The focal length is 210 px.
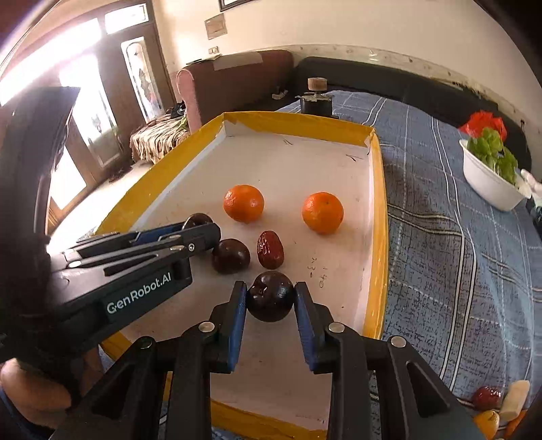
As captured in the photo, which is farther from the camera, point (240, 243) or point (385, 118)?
point (385, 118)

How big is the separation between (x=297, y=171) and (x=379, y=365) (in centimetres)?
20.9

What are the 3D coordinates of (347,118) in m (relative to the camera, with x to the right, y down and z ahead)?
(0.152, -0.219, 0.332)

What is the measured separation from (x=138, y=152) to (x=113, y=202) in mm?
697

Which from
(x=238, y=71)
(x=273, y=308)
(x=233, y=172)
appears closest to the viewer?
(x=273, y=308)

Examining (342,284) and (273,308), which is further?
(342,284)

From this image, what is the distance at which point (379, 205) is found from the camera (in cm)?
14.1

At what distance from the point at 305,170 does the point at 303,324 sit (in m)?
0.19

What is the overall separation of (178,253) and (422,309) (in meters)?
0.16

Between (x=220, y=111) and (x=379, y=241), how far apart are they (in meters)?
1.30

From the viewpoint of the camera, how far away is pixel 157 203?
0.715ft

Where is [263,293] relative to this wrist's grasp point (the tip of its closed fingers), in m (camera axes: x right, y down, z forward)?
(-0.003, -0.005, -0.022)

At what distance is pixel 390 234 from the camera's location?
0.530 ft

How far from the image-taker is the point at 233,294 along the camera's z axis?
0.344ft

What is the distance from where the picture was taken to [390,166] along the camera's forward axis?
0.22 m

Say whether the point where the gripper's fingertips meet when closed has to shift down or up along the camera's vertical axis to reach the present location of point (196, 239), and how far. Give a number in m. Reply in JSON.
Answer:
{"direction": "up", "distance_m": 0.033}

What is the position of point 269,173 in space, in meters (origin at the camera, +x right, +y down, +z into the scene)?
(0.002, -0.069, 0.232)

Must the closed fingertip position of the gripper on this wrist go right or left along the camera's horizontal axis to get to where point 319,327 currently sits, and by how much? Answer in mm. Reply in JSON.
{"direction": "right", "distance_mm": 20}

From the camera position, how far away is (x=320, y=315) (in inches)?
3.42

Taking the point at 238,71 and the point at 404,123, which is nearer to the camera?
the point at 404,123

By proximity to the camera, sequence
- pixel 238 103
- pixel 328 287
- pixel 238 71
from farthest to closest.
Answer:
1. pixel 238 103
2. pixel 238 71
3. pixel 328 287

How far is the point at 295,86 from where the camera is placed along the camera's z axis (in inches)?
50.65

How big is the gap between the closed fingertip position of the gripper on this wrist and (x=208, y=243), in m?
0.05

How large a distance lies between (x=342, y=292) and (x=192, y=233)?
11.0 centimetres

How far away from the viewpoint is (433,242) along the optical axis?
5.91 inches

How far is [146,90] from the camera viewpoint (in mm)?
2000

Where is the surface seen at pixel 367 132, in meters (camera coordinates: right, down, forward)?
(0.131, -0.134, 0.230)
